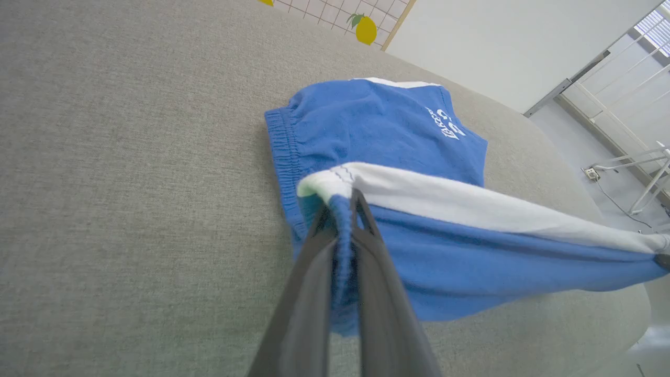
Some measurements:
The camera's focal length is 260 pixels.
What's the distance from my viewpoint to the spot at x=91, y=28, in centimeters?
Its depth is about 19.4cm.

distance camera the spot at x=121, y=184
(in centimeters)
14.6cm or so.

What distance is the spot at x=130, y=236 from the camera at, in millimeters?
About 136mm from the camera.

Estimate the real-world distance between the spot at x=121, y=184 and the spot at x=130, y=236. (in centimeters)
Estimated: 3.3cm.

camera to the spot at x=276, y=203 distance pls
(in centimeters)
Estimated at 18.0cm.

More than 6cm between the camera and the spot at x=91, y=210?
Yes

